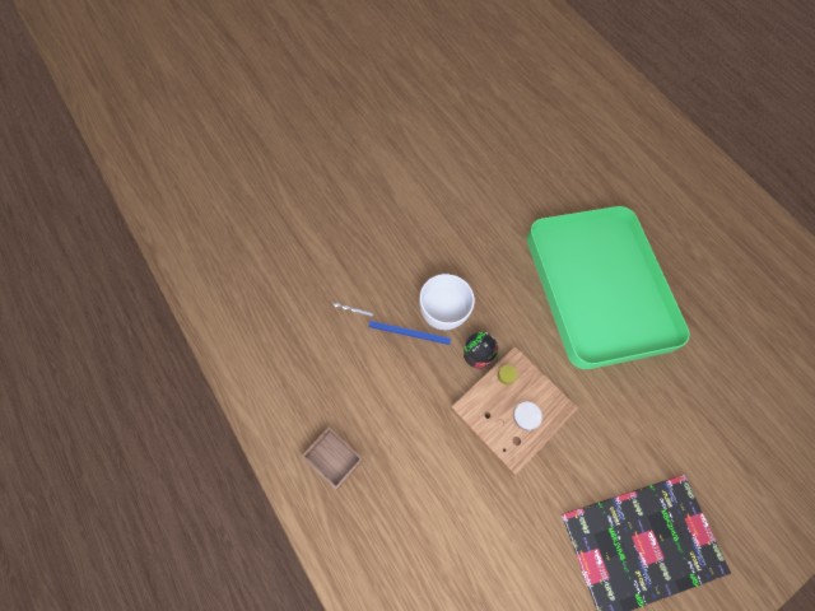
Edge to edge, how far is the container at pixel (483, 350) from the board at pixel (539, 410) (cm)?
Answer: 0.7 cm.
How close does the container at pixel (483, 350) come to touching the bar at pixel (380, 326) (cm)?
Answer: 2.3 cm.
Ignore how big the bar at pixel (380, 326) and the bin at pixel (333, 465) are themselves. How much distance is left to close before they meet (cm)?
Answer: 17.1 cm.
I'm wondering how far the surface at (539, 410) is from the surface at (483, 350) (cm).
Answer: 12.6 cm.
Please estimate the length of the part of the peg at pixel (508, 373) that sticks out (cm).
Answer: 1.4 cm.
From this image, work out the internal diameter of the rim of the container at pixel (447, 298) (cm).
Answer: 8.2 cm.
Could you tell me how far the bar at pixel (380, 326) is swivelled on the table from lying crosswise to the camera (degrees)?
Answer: 12 deg.
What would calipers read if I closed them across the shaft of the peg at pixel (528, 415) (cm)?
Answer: 4.1 cm.
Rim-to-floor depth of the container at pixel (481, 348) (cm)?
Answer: 2.9 cm.
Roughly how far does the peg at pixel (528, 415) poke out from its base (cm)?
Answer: 1.0 cm.
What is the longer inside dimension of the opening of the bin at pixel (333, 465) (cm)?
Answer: 6.1 cm.
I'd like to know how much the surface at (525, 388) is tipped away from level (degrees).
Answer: 0 deg.
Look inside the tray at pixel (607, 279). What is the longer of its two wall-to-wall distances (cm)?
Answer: 26.7 cm.
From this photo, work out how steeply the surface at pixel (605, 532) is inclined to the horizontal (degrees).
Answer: 0 deg.
